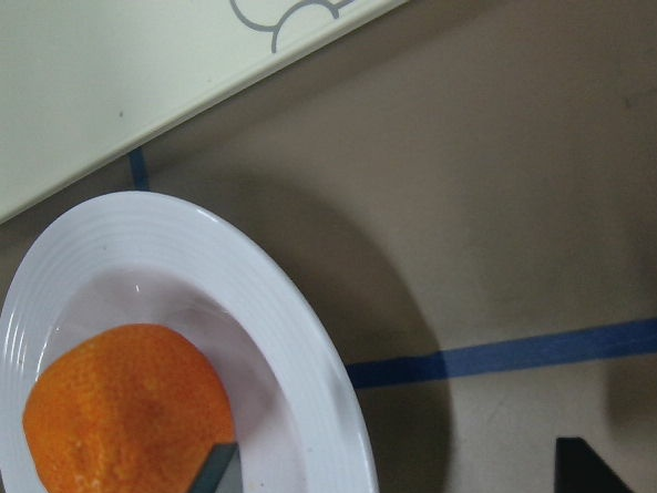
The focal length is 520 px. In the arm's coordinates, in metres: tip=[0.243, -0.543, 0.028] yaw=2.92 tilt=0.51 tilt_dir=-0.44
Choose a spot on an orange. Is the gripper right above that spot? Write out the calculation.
Orange: pixel (124, 420)
Spot straight below the gripper: (430, 423)
Error right in the image ~ -0.087 m
Error up in the image ~ 0.007 m
Image right, in the arm's axes = (cos(yaw), sin(yaw)) = (cos(2.92), sin(2.92)) = (-0.976, 0.220)
Image up, in the arm's axes = (-sin(yaw), cos(yaw)) = (-0.220, -0.976)
Move = error right * image right + error up * image up = -0.087 * (-0.976, 0.220) + 0.007 * (-0.220, -0.976) = (0.083, -0.026) m
New position = tip + move = (0.243, -0.543) + (0.083, -0.026) = (0.326, -0.569) m
Length of the move = sqrt(0.083**2 + (-0.026)**2) = 0.087 m
Lined up (within 0.02 m)? 0.087 >= 0.02, so no
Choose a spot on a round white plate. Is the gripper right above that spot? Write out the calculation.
Round white plate: pixel (131, 257)
Spot straight below the gripper: (430, 423)
Error right in the image ~ -0.120 m
Error up in the image ~ 0.063 m
Image right, in the arm's axes = (cos(yaw), sin(yaw)) = (cos(2.92), sin(2.92)) = (-0.976, 0.220)
Image up, in the arm's axes = (-sin(yaw), cos(yaw)) = (-0.220, -0.976)
Move = error right * image right + error up * image up = -0.120 * (-0.976, 0.220) + 0.063 * (-0.220, -0.976) = (0.103, -0.088) m
New position = tip + move = (0.243, -0.543) + (0.103, -0.088) = (0.346, -0.631) m
Length of the move = sqrt(0.103**2 + (-0.088)**2) = 0.135 m
Lined up (within 0.02 m)? 0.135 >= 0.02, so no
